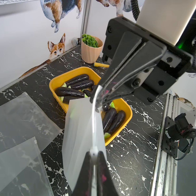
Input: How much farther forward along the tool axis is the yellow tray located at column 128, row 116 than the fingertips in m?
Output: 0.336
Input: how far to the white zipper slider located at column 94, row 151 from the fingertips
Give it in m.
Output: 0.017
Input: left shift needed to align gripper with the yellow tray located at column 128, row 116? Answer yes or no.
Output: no
